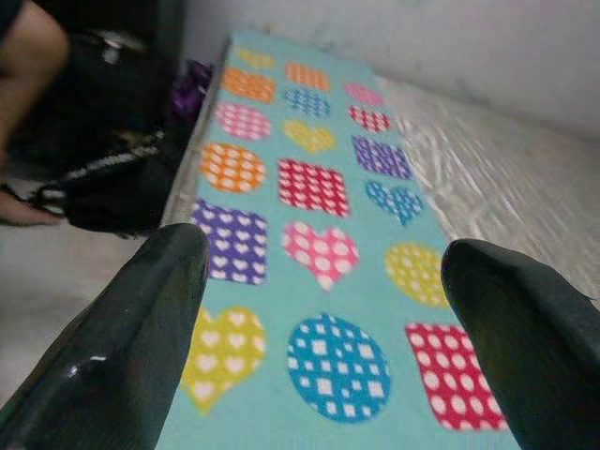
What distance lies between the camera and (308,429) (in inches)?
15.33

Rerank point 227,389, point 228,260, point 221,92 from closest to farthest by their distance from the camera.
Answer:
point 227,389
point 228,260
point 221,92

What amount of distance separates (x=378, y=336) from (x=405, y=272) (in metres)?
0.147

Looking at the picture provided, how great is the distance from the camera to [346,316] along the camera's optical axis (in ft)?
1.694

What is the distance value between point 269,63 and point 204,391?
90.5 centimetres

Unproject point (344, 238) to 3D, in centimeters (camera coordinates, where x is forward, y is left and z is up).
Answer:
(63.3, -6.5, -2.4)

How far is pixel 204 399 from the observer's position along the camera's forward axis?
0.380 metres

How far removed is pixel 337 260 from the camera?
0.591 meters

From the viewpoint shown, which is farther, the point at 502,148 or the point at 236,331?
the point at 502,148

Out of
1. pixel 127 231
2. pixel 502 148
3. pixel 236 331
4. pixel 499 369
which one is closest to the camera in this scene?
pixel 499 369

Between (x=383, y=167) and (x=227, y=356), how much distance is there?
1.877 feet

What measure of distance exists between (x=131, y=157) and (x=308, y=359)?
0.685 metres

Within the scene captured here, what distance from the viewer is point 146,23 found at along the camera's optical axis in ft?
2.860

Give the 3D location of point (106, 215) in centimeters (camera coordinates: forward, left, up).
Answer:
(95.7, 50.0, 2.3)

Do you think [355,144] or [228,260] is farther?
[355,144]

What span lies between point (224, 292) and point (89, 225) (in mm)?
651

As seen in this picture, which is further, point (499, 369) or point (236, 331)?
point (236, 331)

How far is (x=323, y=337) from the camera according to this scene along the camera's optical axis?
18.88 inches

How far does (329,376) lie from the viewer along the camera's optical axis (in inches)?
17.38

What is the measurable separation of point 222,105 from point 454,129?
724mm

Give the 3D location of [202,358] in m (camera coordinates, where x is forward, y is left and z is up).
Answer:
(0.410, 0.110, -0.145)

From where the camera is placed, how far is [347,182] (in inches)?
29.88

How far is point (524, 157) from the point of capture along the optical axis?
1.181 m
